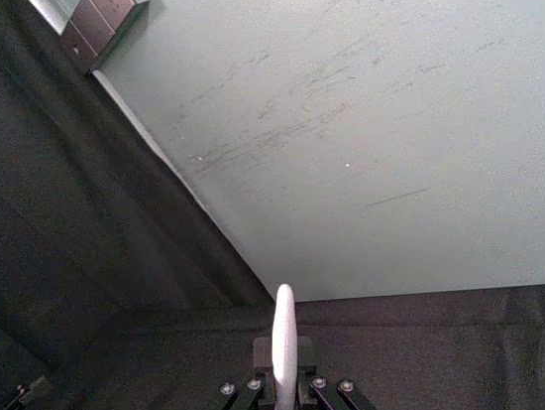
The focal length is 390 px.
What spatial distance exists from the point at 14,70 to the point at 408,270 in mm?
922

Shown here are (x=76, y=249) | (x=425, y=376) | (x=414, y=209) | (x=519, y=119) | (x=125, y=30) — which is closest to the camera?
(x=425, y=376)

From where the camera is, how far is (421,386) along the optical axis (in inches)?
12.39

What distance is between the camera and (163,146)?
0.923 meters

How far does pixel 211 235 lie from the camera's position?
37.82 inches

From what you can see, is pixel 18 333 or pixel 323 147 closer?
pixel 323 147

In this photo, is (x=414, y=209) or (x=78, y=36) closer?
(x=414, y=209)

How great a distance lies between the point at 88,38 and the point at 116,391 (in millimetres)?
665

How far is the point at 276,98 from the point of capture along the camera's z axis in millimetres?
699

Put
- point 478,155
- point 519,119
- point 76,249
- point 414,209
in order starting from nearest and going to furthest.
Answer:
point 519,119 → point 478,155 → point 414,209 → point 76,249

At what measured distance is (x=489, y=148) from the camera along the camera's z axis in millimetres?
583

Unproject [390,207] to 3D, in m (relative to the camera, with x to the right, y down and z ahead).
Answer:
(0.217, 0.005, 0.726)

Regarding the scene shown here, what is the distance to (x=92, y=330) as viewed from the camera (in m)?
0.890

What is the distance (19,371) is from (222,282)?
47.8 centimetres

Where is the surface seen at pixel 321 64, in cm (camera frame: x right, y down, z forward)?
(7.8, -22.4, 62.3)

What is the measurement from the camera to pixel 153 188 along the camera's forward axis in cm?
92.0

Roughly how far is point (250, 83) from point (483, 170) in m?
0.411

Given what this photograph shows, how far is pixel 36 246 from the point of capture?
2.707ft

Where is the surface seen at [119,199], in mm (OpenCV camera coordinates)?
(-361, -14, 905)

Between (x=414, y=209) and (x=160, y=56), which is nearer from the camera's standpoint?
(x=414, y=209)

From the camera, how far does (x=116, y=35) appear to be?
0.742m

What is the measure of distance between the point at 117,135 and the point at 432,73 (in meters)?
0.666

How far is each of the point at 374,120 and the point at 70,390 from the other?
0.719 meters
